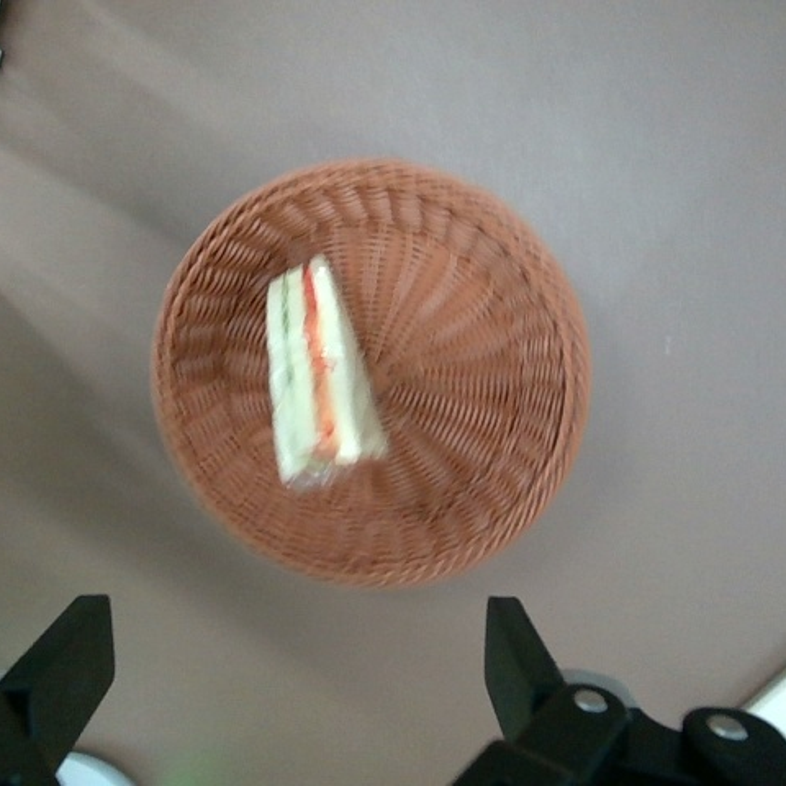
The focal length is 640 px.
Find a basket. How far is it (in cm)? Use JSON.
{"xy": [457, 298], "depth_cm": 43.9}
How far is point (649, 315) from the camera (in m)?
0.439
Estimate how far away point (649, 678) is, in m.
0.519
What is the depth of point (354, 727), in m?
0.574
